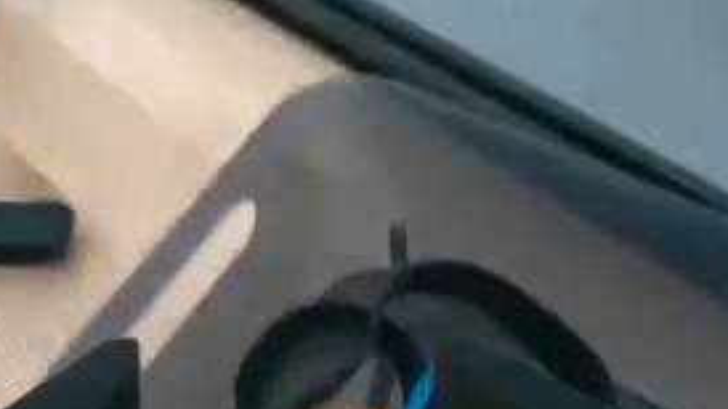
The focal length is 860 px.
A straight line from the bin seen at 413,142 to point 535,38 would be 130.2 centimeters long.
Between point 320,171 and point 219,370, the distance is 6.4 centimeters.
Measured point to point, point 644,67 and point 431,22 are 34.3 centimeters apart.
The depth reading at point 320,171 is 24.5 centimeters.
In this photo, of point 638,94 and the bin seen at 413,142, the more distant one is point 638,94.
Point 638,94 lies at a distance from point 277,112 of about 126.8 centimeters.
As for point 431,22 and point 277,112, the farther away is point 431,22.
